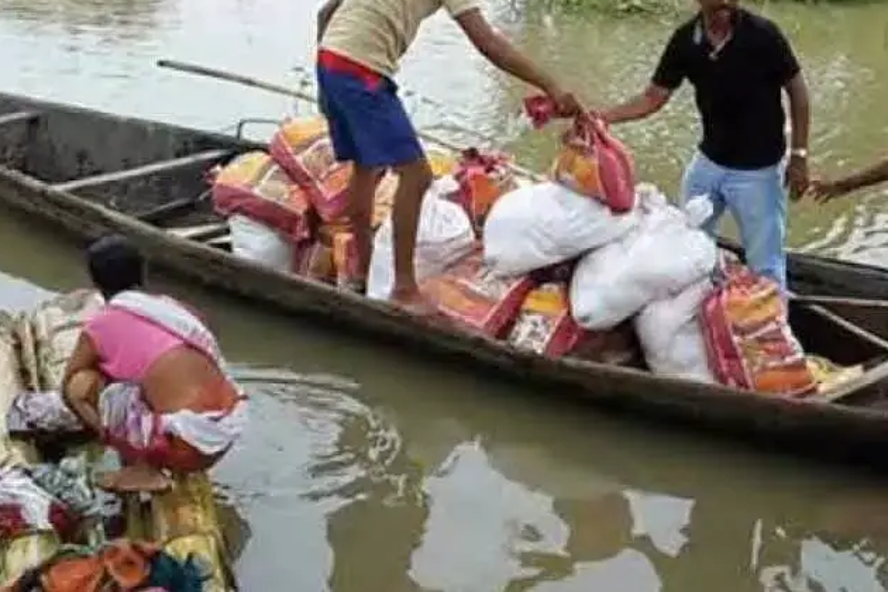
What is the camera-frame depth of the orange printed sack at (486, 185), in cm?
644.1
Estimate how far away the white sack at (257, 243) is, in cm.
674.6
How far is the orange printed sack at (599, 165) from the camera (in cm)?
583.2
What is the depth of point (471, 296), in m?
6.12
